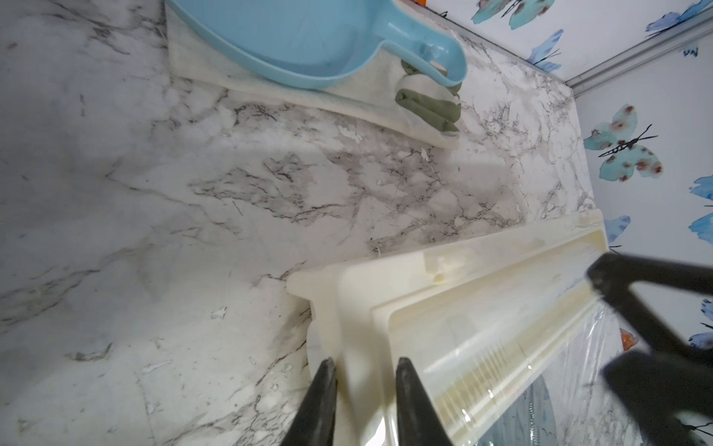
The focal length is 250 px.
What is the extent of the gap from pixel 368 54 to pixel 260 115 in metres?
0.085

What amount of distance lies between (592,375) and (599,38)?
540 mm

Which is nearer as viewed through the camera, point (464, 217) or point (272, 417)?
point (272, 417)

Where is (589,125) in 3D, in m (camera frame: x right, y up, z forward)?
(0.538, 0.224, 0.585)

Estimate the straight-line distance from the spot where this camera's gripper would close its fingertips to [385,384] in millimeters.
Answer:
11

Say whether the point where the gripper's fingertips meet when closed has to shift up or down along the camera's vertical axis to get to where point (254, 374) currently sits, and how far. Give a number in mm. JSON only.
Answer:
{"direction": "down", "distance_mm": 27}

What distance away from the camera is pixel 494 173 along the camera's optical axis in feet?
1.040

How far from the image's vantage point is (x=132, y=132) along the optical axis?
123 millimetres

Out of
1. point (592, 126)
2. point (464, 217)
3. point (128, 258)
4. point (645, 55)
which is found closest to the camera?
point (128, 258)

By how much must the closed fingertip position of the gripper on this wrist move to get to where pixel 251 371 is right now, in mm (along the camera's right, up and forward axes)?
(-61, -25, 44)

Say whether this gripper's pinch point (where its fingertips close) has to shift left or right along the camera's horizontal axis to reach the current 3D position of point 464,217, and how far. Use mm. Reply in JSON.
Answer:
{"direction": "right", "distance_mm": 112}

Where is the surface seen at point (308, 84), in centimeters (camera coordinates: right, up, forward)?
(-3.3, 8.4, 15.8)

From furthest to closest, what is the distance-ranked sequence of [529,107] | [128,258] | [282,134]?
[529,107] → [282,134] → [128,258]

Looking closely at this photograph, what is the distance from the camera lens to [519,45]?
0.408 metres

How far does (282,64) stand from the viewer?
157 mm

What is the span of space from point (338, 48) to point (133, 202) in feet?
0.498

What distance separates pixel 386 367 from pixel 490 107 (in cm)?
35.3

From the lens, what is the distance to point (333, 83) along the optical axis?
16.6cm

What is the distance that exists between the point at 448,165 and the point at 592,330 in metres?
0.431

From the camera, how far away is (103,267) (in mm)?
112

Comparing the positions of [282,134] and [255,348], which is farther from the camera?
[282,134]

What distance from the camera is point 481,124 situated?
315 millimetres

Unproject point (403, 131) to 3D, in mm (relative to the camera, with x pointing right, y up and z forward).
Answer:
(38, 77, 216)

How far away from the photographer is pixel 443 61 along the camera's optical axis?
0.206m

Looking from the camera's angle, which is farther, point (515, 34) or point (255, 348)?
point (515, 34)

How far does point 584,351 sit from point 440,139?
1.415ft

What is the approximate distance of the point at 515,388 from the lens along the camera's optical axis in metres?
0.152
